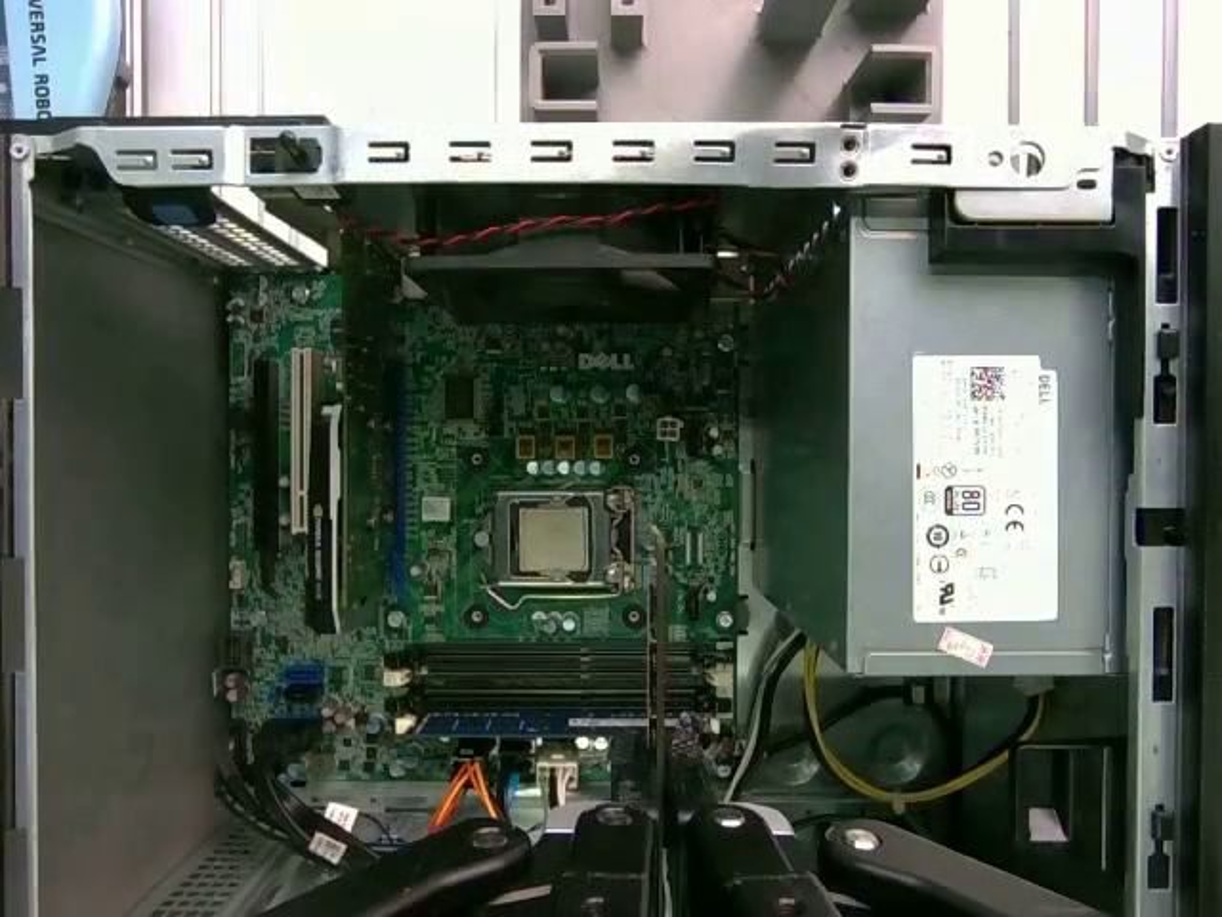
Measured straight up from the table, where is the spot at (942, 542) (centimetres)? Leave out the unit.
15
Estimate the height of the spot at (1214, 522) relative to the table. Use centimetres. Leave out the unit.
17
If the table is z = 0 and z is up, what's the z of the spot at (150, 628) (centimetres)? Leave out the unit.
7
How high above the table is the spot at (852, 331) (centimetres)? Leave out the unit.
15
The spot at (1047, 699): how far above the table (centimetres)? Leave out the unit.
9
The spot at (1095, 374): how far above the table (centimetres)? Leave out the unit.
15
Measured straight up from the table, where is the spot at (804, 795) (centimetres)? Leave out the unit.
0
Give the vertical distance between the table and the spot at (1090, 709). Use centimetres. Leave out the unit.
12
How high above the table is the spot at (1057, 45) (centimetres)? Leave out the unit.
0
